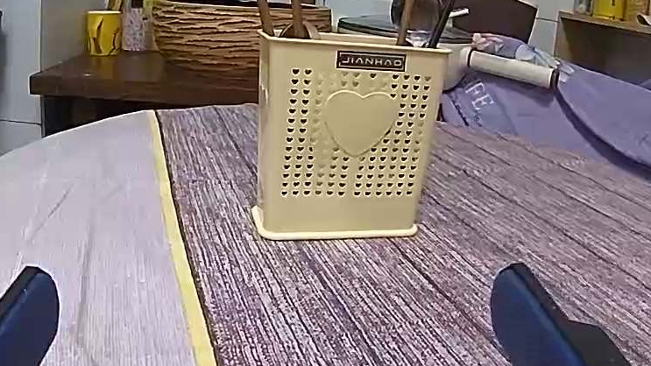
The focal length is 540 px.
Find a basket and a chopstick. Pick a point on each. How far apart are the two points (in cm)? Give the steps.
Basket: pixel (348, 109), depth ≈ 39.1 cm
Chopstick: pixel (265, 10), depth ≈ 42.9 cm
Offset in the image plane ≈ 10.0 cm
Depth offset = 42.9 - 39.1 = 3.8 cm
Straight-line distance = sqrt(offset in the image plane^2 + depth offset^2) = sqrt(10.0^2 + 3.8^2) = 10.7 cm
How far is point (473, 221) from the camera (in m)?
0.46
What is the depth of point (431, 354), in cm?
27.5
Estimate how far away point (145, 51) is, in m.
1.29
